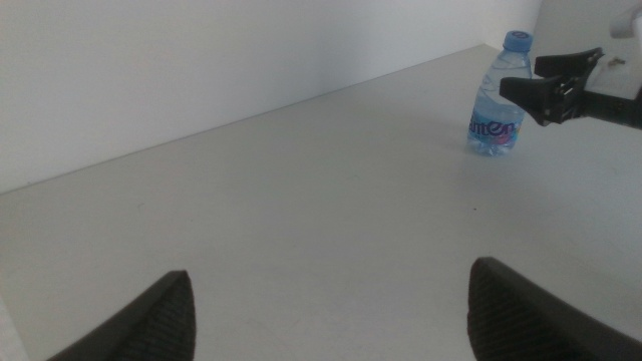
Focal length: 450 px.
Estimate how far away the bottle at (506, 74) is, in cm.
58.6
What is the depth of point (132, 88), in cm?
60.3
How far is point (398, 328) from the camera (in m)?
0.432
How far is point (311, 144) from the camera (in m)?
0.665
